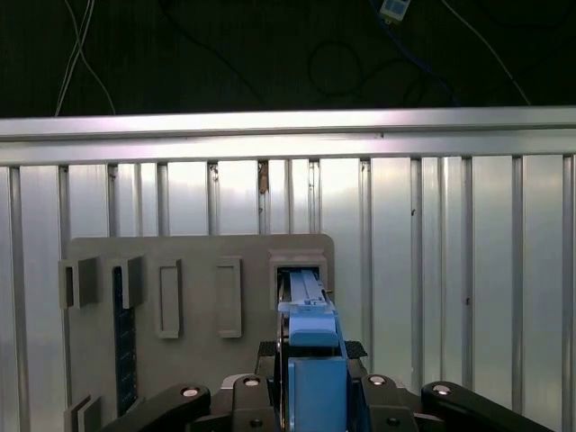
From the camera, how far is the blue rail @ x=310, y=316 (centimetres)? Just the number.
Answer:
15
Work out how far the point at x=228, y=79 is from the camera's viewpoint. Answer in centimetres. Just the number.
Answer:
112
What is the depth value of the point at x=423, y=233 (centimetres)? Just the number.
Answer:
28
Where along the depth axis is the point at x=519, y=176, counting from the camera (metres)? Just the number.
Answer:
0.28
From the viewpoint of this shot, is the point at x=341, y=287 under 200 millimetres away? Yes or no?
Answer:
No
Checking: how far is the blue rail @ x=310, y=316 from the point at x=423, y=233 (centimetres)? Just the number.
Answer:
17
